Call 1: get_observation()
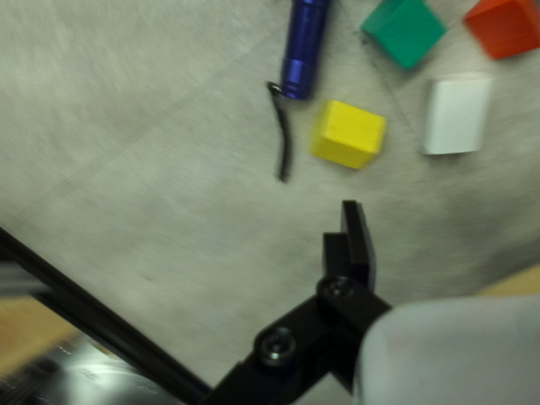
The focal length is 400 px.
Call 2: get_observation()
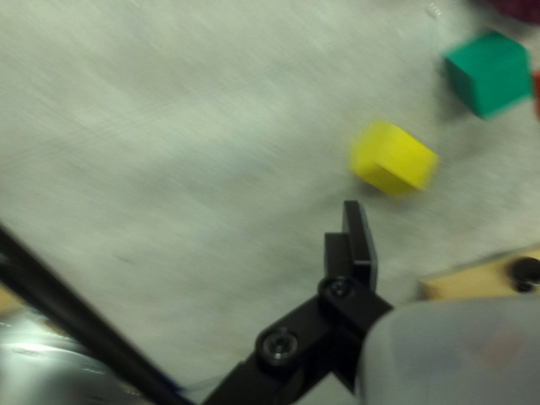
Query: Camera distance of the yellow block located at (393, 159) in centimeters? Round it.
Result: That's 25 cm.
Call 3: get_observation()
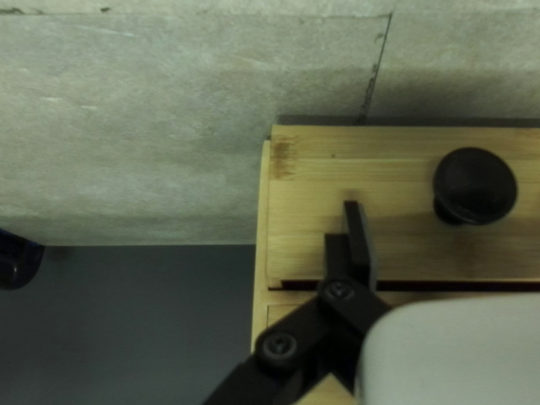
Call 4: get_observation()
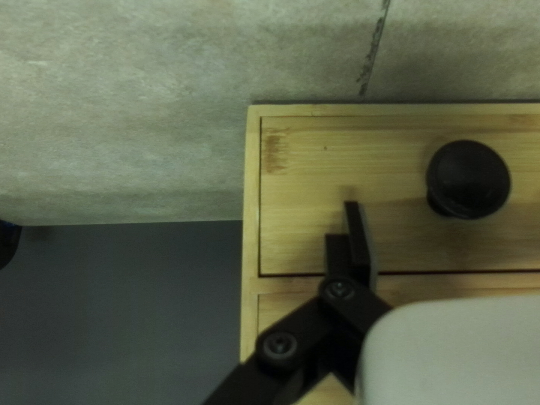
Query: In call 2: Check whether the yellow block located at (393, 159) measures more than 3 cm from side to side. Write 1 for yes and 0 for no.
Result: 1
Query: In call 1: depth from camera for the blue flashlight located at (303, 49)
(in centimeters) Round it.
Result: I'd estimate 25 cm.
